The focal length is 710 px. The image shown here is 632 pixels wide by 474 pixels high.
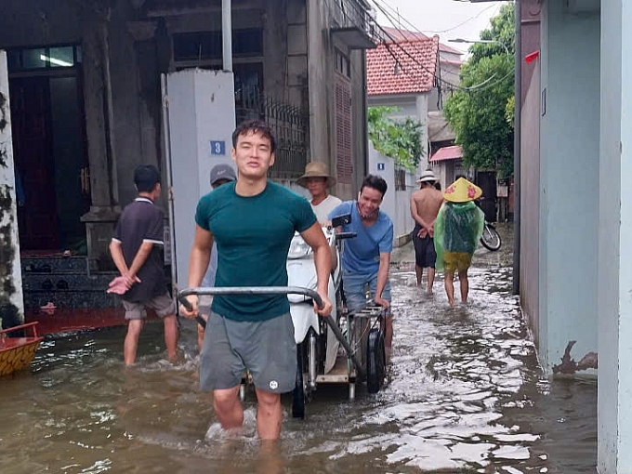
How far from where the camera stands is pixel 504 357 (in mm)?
6483

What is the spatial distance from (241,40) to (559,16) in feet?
21.7

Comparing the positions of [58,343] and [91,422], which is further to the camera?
[58,343]

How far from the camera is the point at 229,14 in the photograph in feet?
26.3

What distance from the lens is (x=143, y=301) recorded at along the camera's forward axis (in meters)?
6.15

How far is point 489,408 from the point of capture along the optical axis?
197 inches

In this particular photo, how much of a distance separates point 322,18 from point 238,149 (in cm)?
825

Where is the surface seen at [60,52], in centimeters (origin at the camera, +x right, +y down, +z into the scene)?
(-378, -274, 1060)

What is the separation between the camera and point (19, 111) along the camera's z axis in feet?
35.4

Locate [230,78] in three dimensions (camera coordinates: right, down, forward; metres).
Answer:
(-0.98, -1.81, 8.14)

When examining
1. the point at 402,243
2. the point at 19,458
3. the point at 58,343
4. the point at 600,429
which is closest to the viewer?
the point at 600,429

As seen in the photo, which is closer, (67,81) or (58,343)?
(58,343)

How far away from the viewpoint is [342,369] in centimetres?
517

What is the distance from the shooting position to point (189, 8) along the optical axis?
413 inches

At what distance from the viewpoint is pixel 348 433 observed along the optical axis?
4539 millimetres

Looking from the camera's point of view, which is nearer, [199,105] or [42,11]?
[199,105]

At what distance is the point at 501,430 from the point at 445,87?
2879 cm

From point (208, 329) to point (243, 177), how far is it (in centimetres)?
86

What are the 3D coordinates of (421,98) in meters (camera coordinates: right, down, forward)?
(4.05, -5.33, 27.40)

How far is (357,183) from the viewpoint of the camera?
15124 millimetres

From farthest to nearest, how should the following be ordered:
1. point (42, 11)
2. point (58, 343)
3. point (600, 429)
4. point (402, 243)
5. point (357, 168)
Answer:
point (402, 243) > point (357, 168) > point (42, 11) > point (58, 343) > point (600, 429)

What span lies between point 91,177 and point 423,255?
4873 mm

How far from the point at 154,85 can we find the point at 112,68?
2.09 feet
